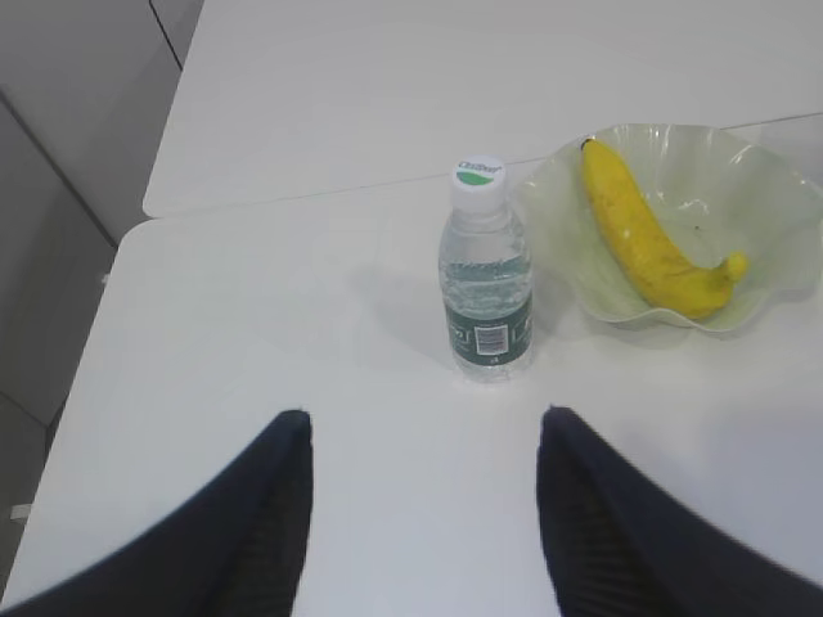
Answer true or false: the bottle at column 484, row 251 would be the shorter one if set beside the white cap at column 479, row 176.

False.

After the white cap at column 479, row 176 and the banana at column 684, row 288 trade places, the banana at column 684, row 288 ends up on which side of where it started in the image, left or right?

Left.

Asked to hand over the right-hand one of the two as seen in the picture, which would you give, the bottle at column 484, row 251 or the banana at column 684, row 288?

The banana.

